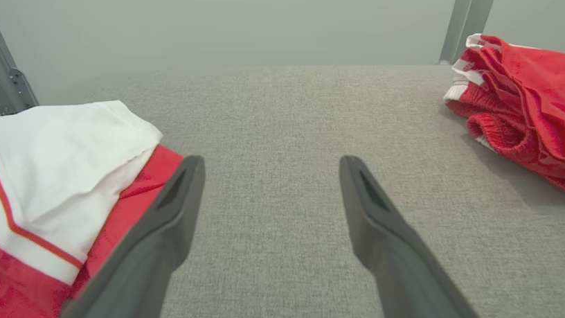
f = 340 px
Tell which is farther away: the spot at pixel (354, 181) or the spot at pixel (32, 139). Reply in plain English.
Of the spot at pixel (354, 181) and the spot at pixel (32, 139), the one farther from the camera is the spot at pixel (32, 139).
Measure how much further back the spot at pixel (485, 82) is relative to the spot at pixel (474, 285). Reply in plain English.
Taking the spot at pixel (474, 285) as the reference, the spot at pixel (485, 82) is farther away by 82 mm.
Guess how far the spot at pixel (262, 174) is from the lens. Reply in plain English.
The distance from the camera to the spot at pixel (262, 174) is 255 mm.
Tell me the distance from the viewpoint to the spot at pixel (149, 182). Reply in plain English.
The depth of the spot at pixel (149, 182) is 232 mm.
